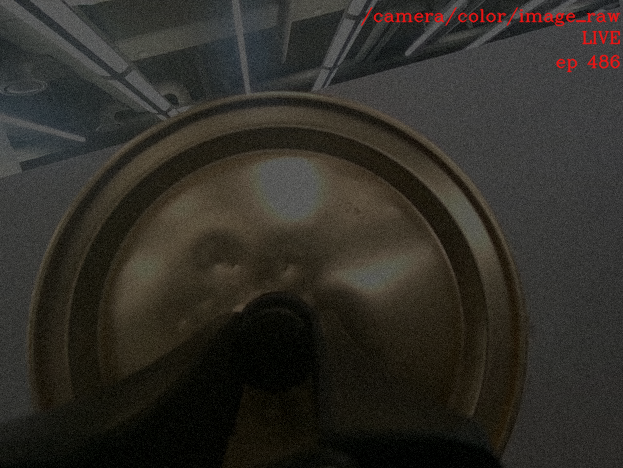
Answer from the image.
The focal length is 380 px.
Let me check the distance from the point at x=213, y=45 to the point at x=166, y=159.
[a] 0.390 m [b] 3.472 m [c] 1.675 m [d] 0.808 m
b

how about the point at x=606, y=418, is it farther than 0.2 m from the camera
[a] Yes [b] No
a

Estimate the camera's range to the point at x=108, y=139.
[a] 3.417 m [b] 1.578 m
a

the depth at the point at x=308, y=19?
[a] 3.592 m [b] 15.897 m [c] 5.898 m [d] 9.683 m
a

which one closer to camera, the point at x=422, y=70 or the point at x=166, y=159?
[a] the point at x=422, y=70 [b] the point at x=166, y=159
b

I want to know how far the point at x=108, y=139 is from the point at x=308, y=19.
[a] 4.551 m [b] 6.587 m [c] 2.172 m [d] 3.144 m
c

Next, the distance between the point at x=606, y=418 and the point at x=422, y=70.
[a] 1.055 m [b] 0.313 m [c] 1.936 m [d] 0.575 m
d

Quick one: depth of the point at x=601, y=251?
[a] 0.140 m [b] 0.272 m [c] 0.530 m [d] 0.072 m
c

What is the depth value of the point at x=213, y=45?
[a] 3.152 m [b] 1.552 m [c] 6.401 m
a

